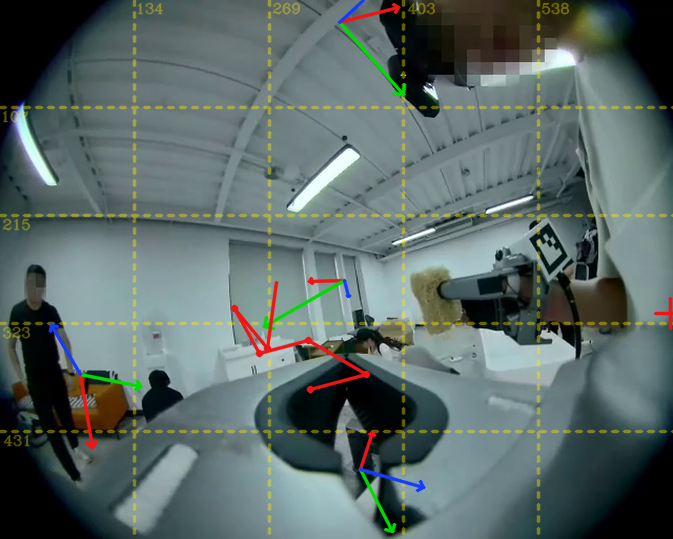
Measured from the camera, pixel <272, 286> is 2.8 metres away.
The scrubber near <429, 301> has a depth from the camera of 0.2 metres.
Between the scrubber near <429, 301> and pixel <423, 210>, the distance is 3.6 metres.
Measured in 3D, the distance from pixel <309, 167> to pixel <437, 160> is 1.6 metres.
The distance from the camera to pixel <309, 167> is 1.7 metres.
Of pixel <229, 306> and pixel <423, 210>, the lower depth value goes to pixel <229, 306>.
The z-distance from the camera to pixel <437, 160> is 1.6 metres.
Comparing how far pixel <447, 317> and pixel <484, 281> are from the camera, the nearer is pixel <484, 281>.
